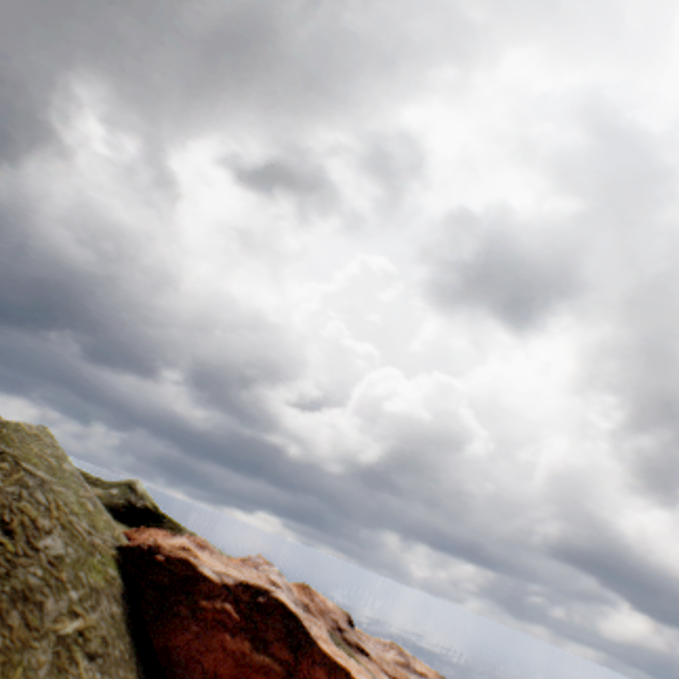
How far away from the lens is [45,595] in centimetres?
3152

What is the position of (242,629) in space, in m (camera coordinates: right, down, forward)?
(-5.37, 16.02, 37.74)

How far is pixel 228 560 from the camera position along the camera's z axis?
49.2 metres

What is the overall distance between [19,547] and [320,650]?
16.5m

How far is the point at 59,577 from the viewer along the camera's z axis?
33069 millimetres

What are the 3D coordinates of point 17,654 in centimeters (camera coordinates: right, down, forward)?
(-1322, 1292, 2807)

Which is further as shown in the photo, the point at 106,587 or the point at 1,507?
the point at 106,587

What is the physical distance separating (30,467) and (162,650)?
12305 mm

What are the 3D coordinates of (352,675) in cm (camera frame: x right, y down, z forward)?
(65, 1798, 3662)

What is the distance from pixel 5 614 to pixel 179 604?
1072cm

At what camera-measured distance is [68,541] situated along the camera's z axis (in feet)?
116

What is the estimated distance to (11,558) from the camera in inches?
1254

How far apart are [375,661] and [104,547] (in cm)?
2742

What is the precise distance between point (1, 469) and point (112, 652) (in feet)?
36.4

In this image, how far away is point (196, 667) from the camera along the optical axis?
118 feet

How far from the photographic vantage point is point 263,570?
164 ft

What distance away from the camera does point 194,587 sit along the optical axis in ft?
126

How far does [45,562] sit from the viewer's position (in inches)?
1304

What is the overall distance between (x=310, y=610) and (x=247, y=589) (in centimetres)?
1550
